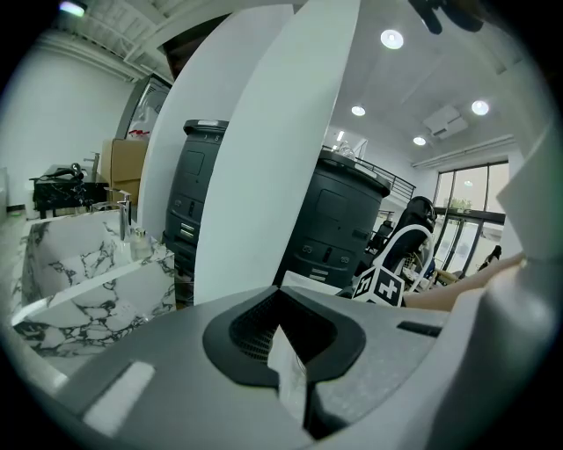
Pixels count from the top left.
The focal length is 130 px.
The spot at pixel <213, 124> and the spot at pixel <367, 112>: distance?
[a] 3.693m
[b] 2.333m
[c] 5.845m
c
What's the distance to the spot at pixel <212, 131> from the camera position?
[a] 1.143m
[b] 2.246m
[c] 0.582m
c
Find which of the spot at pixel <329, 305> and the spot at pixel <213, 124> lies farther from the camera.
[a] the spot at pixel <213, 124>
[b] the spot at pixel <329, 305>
a
